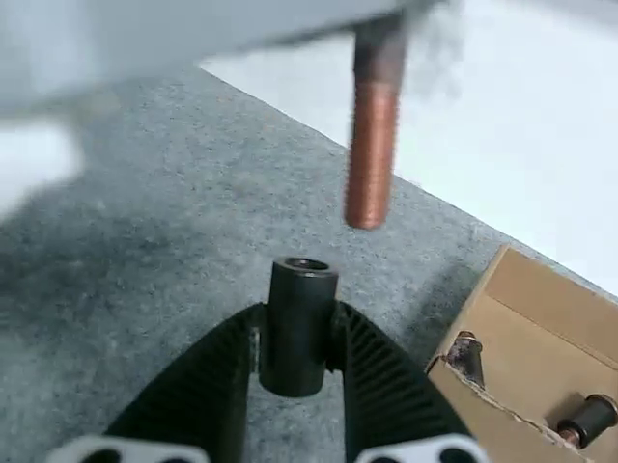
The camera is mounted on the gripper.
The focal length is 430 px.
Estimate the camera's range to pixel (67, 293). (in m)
0.255 metres

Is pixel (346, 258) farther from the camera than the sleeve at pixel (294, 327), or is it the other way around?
pixel (346, 258)

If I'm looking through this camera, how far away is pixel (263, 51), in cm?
56.5 centimetres

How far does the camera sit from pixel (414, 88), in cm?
49.3 centimetres

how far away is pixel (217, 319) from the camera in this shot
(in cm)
27.3 centimetres

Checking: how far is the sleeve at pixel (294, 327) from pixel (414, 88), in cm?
43.4 centimetres

